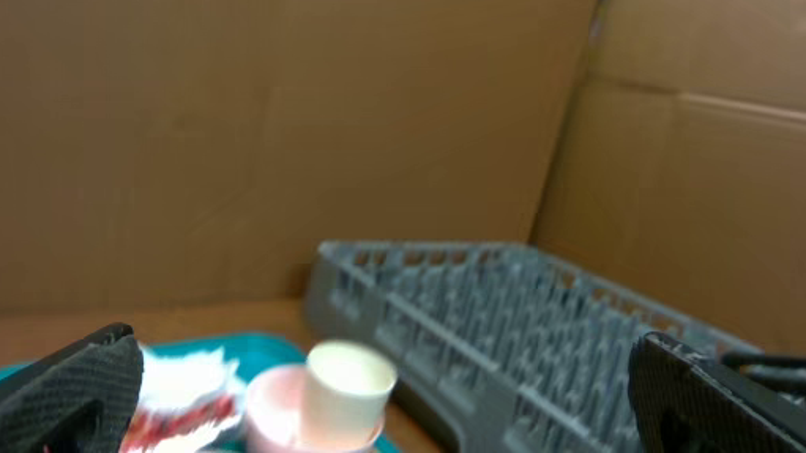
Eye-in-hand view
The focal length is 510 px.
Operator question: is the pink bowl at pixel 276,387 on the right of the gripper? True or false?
False
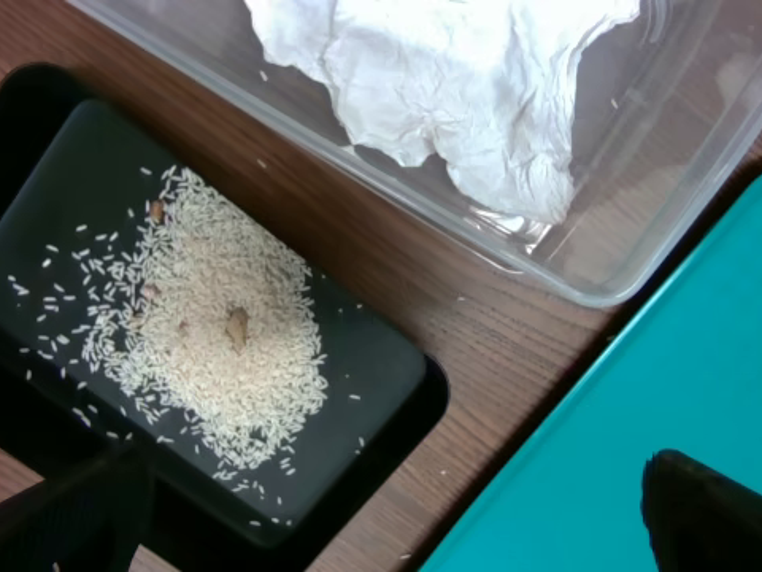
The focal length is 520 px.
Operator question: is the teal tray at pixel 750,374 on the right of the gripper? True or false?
True
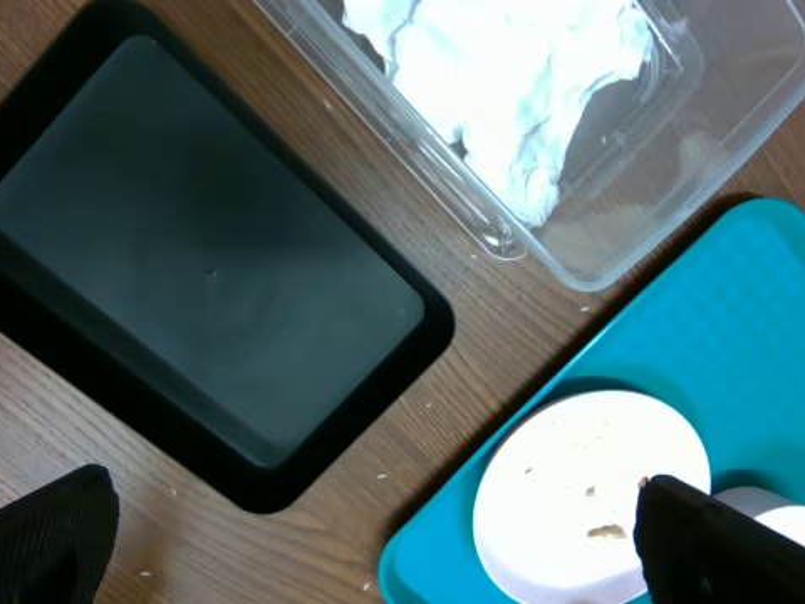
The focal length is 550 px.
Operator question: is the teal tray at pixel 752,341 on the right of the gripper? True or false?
True
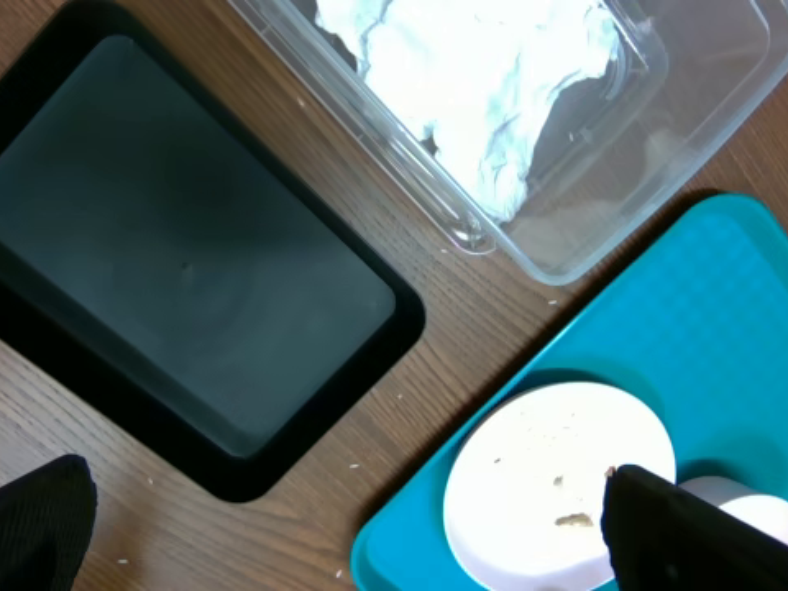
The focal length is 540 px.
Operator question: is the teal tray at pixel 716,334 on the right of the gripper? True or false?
True
